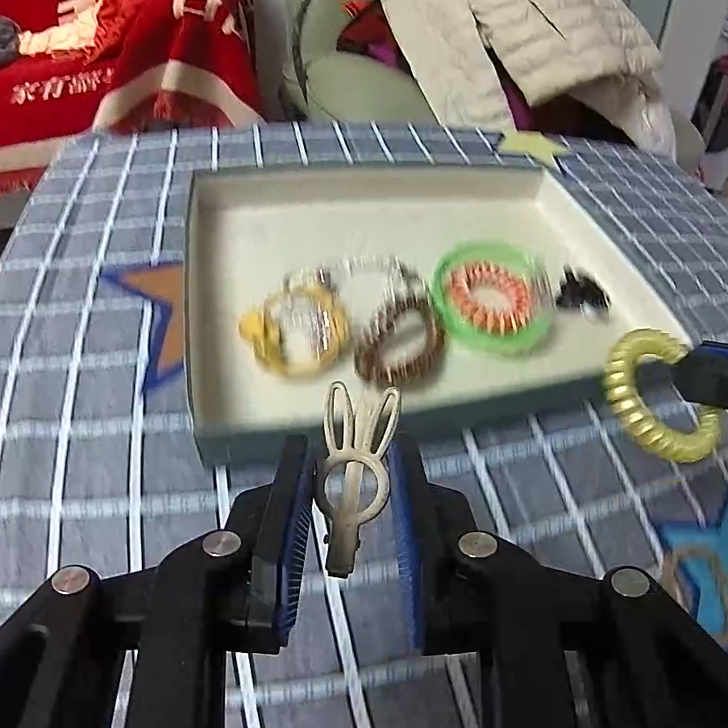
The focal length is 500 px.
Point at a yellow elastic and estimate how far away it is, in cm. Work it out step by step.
Location: (259, 328)
Edges: (257, 360), (339, 305)
Apparent size = sqrt((339 - 257)^2 + (360 - 305)^2) = 99 px
Real size: about 5.1 cm
Distance = focal length * real size / apparent size = 500 * 5.1 / 99 = 25.8 cm
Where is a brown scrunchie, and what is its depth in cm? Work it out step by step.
Location: (371, 368)
Edges: (381, 309), (413, 379)
Apparent size = sqrt((413 - 381)^2 + (379 - 309)^2) = 77 px
Real size: about 4.0 cm
Distance = focal length * real size / apparent size = 500 * 4.0 / 77 = 26.0 cm
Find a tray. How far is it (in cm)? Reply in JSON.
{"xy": [259, 222], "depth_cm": 34.0}
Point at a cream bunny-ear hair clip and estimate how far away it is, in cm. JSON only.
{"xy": [371, 426], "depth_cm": 13.0}
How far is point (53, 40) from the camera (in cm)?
98.0
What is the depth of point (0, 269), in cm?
27.6
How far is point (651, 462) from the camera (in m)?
0.23
